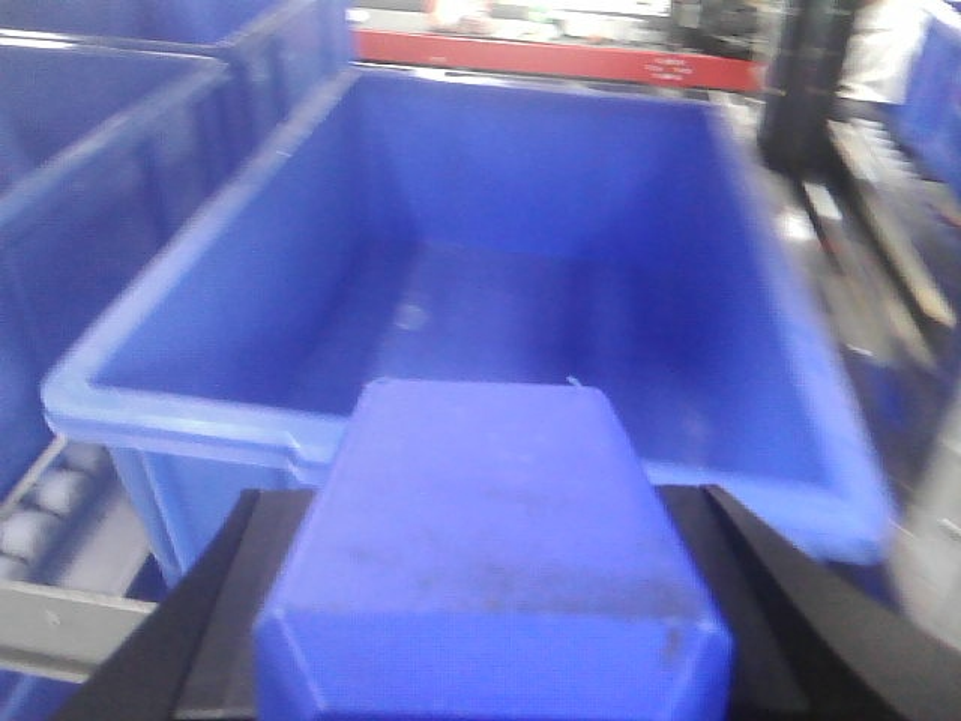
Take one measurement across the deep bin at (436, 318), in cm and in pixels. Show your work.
Real size ~ 37.4 cm
Edge pixels: (96, 327), (811, 310)
Size in pixels = sqrt((811 - 96)**2 + (327 - 310)**2) = 715 px
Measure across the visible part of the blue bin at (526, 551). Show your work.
Real size ~ 3.9 cm
Edge pixels: (290, 551), (683, 551)
Size in pixels = 683 - 290 = 393 px
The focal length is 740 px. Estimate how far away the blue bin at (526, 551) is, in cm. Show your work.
Distance = focal length * real size / size in pixels = 740 * 3.9 / 393 = 7.3 cm
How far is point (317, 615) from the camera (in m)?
0.064
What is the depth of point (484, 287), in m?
0.722
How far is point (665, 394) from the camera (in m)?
0.599
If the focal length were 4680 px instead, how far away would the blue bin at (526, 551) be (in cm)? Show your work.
Distance = focal length * real size / size in pixels = 4680 * 3.9 / 393 = 46.4 cm
